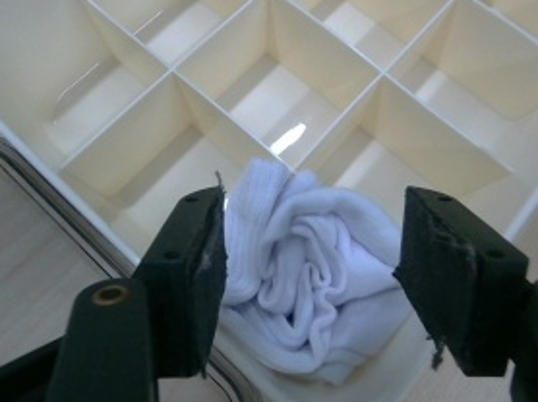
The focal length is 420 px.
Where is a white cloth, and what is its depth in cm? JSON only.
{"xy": [316, 308], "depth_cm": 13.7}
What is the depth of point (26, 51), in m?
0.183
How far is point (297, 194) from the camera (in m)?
0.139
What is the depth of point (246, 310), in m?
0.138
